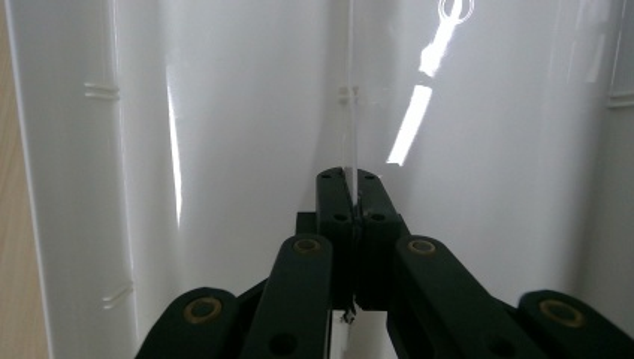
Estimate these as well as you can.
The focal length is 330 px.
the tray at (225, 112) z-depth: 164 millimeters
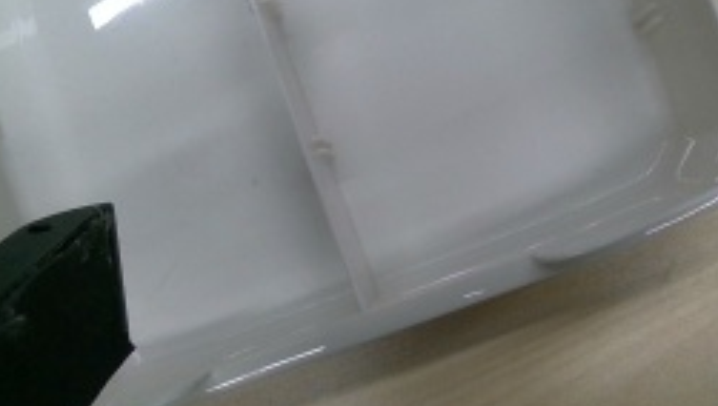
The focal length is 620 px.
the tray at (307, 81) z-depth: 158 millimeters
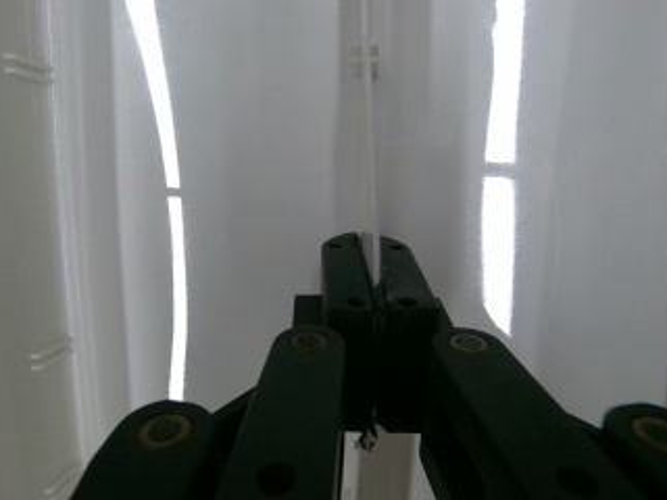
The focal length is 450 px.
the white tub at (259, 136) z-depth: 172 millimeters
